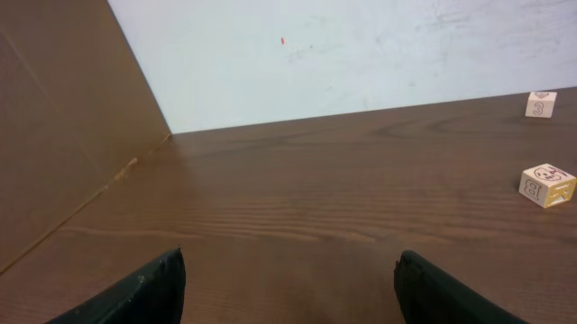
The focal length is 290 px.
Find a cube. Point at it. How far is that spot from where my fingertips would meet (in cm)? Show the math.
Where the fingertips would meet: pixel (288, 265), depth ≈ 9.5 cm
Cube: pixel (547, 184), depth ≈ 27.9 cm
Ahead = object depth − fingertip depth = 27.9 − 9.5 = 18.4 cm
Right of the fingertips ≈ 24.8 cm
Down from the fingertips ≈ -1.3 cm
Total distance = √(ahead² + right² + down²) = √(18.4² + 24.8² + (-1.3)²) = 30.9 cm
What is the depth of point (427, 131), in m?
0.47
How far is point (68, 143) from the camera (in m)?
0.52
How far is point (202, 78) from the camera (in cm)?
64.9
